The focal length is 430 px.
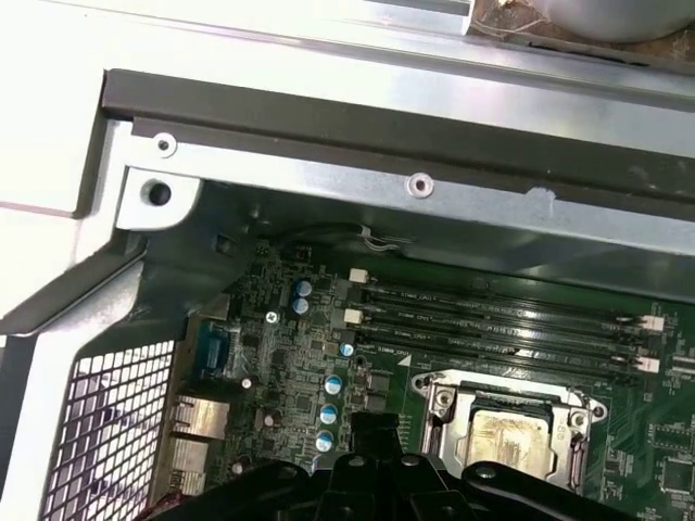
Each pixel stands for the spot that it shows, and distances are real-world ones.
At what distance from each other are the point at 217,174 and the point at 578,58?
270 mm

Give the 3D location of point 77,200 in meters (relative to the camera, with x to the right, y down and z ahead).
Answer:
(-0.051, -0.012, 0.081)

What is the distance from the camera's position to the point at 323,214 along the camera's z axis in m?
0.161

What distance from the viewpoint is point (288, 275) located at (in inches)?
9.03

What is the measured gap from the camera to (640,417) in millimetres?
222

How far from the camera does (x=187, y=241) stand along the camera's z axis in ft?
0.383

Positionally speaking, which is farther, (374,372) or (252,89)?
(374,372)

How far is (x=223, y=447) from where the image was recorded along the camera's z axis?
0.727 ft

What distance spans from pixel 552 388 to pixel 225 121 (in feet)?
0.696

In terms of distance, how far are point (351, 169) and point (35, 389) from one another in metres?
0.085

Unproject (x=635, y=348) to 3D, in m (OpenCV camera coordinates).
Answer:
(0.145, 0.042, 0.213)

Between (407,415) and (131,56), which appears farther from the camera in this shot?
(407,415)

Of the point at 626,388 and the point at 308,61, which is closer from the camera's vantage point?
the point at 626,388

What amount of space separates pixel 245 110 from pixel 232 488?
0.277ft

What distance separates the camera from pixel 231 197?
0.137 metres

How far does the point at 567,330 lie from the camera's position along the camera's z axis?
22.4cm

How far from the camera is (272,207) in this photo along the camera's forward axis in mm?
155

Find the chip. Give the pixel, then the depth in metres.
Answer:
(508, 437), 0.214 metres
